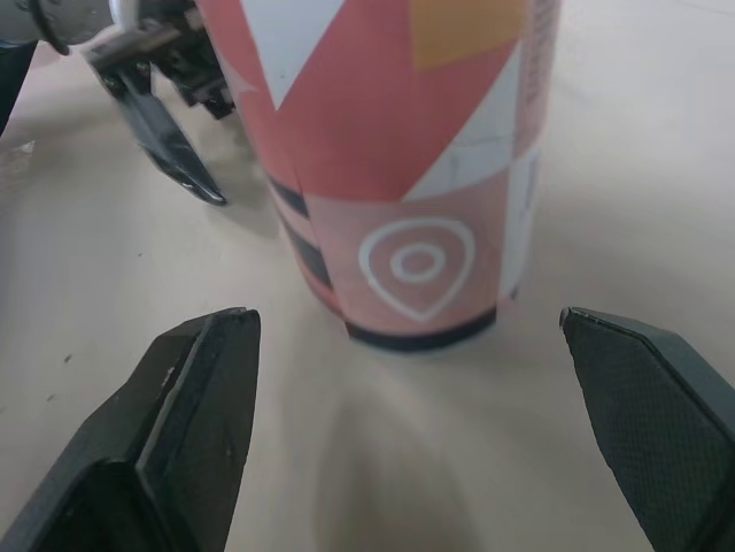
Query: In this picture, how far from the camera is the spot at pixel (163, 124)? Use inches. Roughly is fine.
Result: Approximately 7 in.
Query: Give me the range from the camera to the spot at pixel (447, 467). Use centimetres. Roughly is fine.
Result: It's 10 cm away.
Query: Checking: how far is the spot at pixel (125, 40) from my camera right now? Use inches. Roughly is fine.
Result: The depth is 7 in.
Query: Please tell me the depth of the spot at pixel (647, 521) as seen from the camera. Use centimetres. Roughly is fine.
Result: The depth is 7 cm.
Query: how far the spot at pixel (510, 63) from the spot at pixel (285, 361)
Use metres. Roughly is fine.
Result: About 0.09 m apart.
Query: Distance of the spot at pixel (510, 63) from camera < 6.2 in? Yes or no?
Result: Yes
